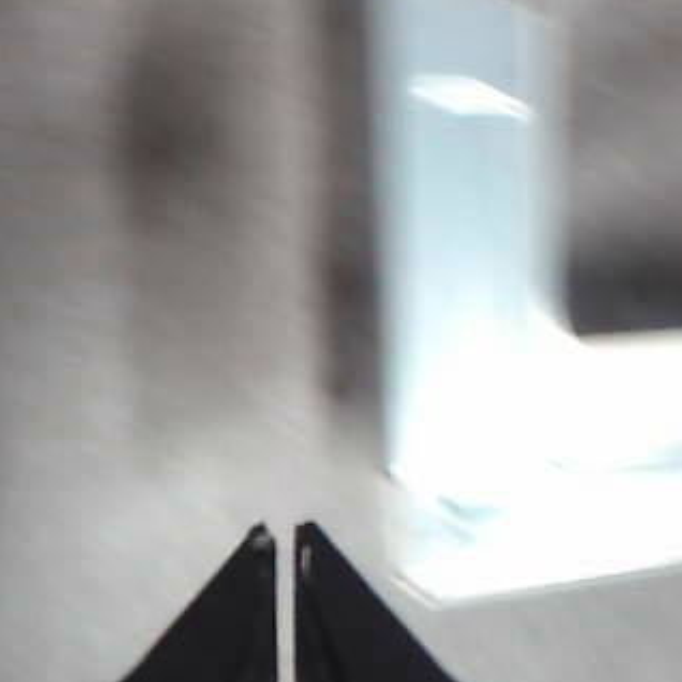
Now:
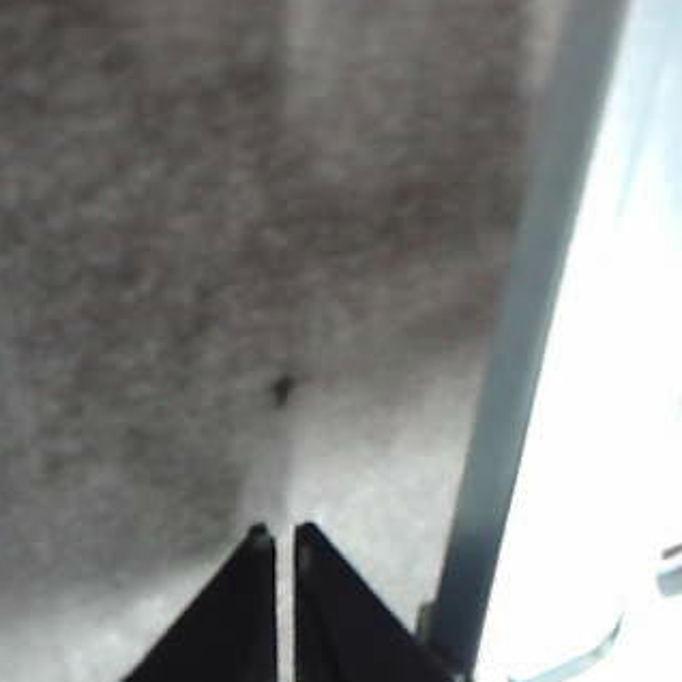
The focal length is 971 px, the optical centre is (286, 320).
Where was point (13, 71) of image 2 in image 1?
[169, 211]
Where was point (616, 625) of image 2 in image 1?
[525, 487]
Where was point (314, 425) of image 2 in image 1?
[363, 418]
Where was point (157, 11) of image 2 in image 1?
[238, 179]
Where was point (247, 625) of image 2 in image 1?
on the gripper
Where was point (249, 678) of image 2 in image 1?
on the gripper
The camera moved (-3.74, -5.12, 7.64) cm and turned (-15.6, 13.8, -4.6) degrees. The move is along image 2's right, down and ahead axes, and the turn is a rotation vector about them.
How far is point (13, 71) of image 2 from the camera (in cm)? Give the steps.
Match in image 1: (169, 211)
Lens distortion: small
Corrected for the turn = (169, 211) rotated by (15.6, -13.8, 4.6) degrees = (-78, -111)
Disparity in y = -111 - 71 = -182 px
Pixels from centre = -111 - 320 = -431 px
Depth = (focal length · move down - pixels from centre · move ahead) / disparity = (971 · (-5.12) - (-431) · 7.64) / (-182) = (-4971.52 - (-3292.84)) / (-182) = -1678.68 / (-182) = 9.2 cm
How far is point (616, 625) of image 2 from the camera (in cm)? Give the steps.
Match in image 1: (525, 487)
Lens distortion: small
Corrected for the turn = (525, 487) rotated by (15.6, -13.8, 4.6) degrees = (281, 227)
Disparity in y = 227 - 625 = -398 px
Pixels from centre = 227 - 320 = -93 px
Depth = (focal length · move down - pixels from centre · move ahead) / disparity = (971 · (-5.12) - (-93) · 7.64) / (-398) = (-4971.52 - (-710.52)) / (-398) = -4261 / (-398) = 10.7 cm
